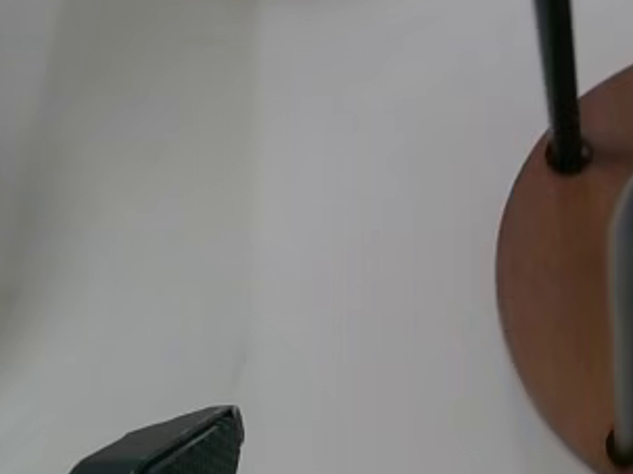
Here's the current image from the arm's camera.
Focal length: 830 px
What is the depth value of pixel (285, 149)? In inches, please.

The range from the camera to pixel (285, 149) is 8.5in.

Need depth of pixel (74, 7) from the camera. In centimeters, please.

Looking through the camera, pixel (74, 7) is about 25.4cm away.

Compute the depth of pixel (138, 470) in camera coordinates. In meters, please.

Along the camera's viewing axis, pixel (138, 470) is 0.076m out.

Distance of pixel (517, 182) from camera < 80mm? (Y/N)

N

